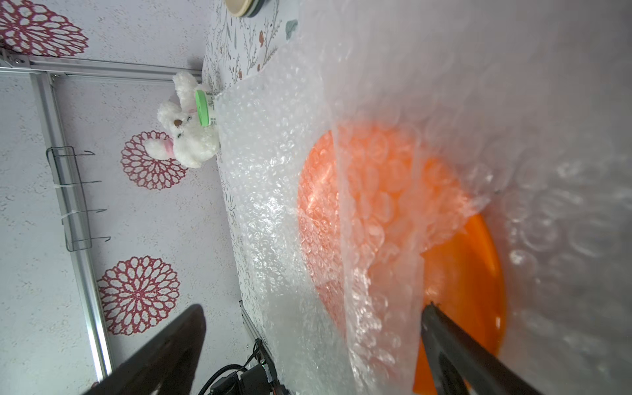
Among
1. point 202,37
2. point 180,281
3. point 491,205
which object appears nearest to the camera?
point 491,205

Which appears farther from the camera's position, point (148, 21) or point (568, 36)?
point (148, 21)

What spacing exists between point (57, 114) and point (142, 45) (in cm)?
26.7

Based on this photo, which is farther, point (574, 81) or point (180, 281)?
point (180, 281)

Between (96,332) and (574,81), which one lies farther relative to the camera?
(96,332)

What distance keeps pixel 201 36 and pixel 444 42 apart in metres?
0.665

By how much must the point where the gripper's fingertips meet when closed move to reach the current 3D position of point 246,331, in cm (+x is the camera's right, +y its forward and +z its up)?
(-23.9, 69.1, -40.6)

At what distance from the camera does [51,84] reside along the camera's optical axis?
0.555m

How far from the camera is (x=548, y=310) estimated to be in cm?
8.7

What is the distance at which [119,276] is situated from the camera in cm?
63.0

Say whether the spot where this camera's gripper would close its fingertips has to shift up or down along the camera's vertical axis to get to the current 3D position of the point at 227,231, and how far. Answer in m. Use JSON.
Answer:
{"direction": "down", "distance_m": 0.073}

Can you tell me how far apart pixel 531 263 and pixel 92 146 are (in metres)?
0.880

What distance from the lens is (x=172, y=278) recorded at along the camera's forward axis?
69.7 cm

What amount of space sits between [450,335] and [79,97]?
90.1 centimetres

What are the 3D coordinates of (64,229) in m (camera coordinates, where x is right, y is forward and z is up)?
(-0.634, 0.561, -0.084)

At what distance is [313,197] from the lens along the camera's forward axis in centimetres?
17.3

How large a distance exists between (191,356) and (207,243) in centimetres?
73.9

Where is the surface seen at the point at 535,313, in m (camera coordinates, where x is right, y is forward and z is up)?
(0.092, 0.091, -0.046)

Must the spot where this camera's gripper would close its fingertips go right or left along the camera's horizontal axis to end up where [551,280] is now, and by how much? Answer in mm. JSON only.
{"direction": "right", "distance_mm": 91}

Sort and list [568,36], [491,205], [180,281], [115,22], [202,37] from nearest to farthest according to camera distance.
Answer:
[568,36] < [491,205] < [115,22] < [202,37] < [180,281]

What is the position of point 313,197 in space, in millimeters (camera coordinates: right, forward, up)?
(0, 173, -2)

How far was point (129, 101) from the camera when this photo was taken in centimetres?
65.2

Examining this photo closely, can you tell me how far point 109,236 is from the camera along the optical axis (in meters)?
0.620

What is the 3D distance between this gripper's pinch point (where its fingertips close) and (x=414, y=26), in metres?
0.140

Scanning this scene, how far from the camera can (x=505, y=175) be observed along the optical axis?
0.091 metres

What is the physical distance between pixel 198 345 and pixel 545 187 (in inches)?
5.83

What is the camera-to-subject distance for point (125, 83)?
25.47 inches
